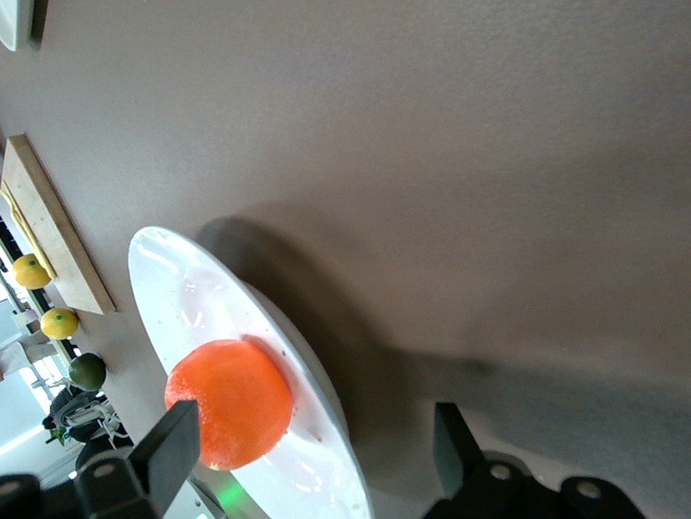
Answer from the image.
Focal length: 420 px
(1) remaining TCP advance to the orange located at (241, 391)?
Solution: It's 0.062 m.
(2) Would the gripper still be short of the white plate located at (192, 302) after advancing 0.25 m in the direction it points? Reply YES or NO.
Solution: NO
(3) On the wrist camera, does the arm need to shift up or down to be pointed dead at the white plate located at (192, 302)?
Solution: Up, in the camera frame.
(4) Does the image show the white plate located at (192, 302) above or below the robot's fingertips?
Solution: The white plate located at (192, 302) appears above the robot's fingertips in the image.
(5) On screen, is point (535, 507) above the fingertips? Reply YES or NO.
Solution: NO.
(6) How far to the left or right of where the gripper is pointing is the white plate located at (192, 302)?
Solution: Probably 0.095 m to the left.
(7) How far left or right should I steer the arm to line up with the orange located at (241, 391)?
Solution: Estimate: 0.047 m to the left.
